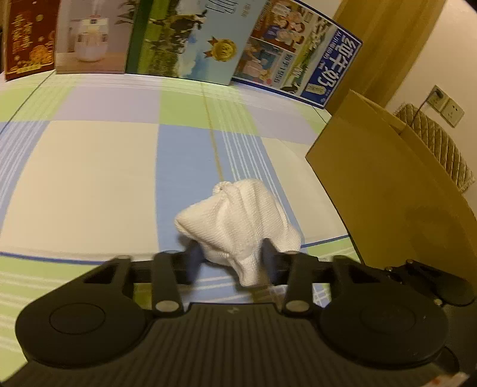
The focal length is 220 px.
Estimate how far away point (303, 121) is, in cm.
43.1
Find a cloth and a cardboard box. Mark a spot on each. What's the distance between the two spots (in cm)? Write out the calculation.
Cloth: at (229, 223), depth ≈ 14.0 cm
Cardboard box: at (399, 207), depth ≈ 18.7 cm
Difference in the image plane ≈ 17.9 cm
Depth difference = 18.7 - 14.0 = 4.7 cm
Straight-line distance = √(difference in the image plane² + depth difference²) = √(17.9² + 4.7²) = 18.5 cm
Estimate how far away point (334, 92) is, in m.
0.501
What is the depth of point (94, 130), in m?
0.214
